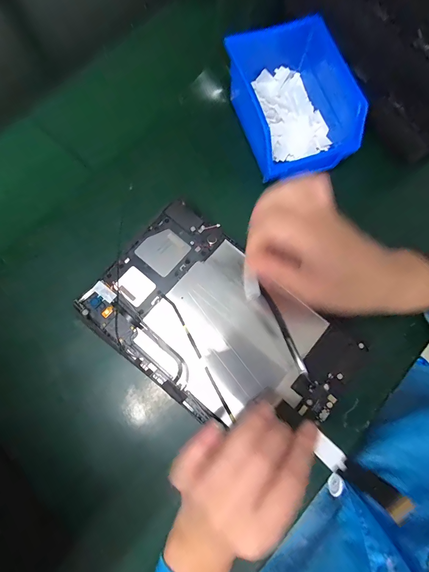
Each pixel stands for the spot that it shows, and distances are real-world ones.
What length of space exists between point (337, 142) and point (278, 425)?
12.02 inches

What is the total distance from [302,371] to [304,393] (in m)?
0.023

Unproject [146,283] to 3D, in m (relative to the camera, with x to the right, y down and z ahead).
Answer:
(-0.065, -0.003, 0.291)

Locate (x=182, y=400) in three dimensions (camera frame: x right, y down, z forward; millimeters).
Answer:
(-29, 101, 267)

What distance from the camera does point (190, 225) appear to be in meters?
0.303

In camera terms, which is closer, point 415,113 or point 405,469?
point 405,469

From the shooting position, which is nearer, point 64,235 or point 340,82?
point 340,82

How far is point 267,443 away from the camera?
0.184m

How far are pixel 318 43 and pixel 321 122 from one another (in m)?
0.075

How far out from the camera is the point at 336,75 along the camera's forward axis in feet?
1.028

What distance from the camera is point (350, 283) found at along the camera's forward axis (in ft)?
0.713

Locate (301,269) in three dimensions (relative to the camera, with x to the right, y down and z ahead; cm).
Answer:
(6.2, -1.2, 21.7)

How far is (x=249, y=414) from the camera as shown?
0.191 metres

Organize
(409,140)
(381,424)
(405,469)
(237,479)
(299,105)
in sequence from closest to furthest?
1. (237,479)
2. (405,469)
3. (381,424)
4. (409,140)
5. (299,105)

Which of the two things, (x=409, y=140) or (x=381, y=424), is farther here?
(x=409, y=140)

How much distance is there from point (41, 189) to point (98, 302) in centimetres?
24.9

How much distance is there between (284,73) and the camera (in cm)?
35.6

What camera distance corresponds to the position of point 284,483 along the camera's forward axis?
0.601 feet

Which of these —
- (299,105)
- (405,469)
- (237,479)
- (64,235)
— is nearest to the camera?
(237,479)

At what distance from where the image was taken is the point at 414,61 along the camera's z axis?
0.278m

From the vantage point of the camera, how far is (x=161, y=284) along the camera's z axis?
290mm

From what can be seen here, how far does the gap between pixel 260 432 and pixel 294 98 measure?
14.20 inches

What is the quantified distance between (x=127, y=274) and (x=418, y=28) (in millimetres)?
335
